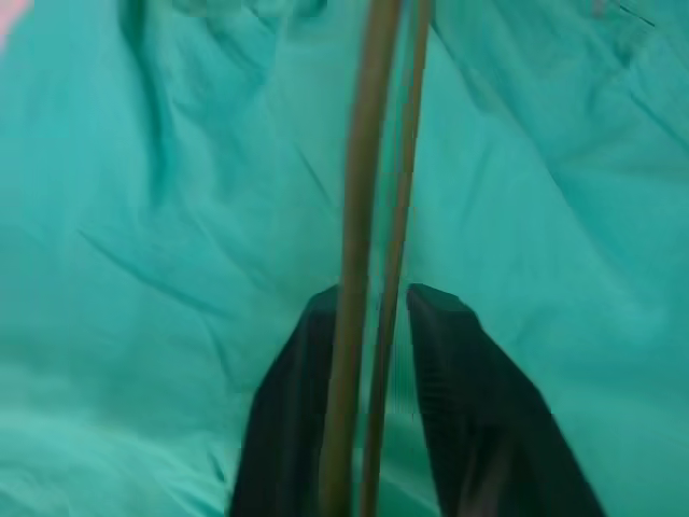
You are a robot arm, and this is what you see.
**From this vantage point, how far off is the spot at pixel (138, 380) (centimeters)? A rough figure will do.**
Approximately 16 cm

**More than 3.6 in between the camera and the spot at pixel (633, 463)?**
Yes

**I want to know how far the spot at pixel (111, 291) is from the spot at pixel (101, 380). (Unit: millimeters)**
Approximately 38 mm

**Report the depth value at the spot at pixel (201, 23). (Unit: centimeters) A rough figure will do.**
Approximately 20 cm

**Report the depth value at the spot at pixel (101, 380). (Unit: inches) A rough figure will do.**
Approximately 7 in

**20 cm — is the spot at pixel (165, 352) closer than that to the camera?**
Yes

